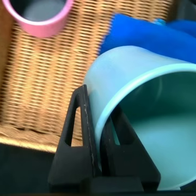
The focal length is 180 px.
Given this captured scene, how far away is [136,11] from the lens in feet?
0.97

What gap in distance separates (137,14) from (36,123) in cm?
24.1

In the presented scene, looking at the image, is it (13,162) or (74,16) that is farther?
(74,16)

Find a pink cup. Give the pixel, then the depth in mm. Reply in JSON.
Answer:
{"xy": [39, 16], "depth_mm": 269}

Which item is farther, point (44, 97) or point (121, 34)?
point (44, 97)

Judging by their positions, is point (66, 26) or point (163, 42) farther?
point (66, 26)

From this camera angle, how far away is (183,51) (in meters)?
0.22

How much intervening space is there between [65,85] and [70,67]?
30 mm

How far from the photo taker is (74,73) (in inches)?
10.97

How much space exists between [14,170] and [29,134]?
0.07 metres

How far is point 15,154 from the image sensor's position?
257mm

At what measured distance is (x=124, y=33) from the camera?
22.1 cm

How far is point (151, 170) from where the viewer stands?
0.07 metres

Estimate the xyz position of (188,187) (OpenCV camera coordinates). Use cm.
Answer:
(14.2, 14.2, 29.7)

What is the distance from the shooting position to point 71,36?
281 millimetres

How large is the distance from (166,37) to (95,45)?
0.11 meters

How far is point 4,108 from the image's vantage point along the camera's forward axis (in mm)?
258

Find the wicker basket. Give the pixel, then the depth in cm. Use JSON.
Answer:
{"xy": [26, 103], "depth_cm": 26.4}

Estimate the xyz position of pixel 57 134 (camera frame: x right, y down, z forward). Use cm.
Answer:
(-6.3, 5.6, 26.8)
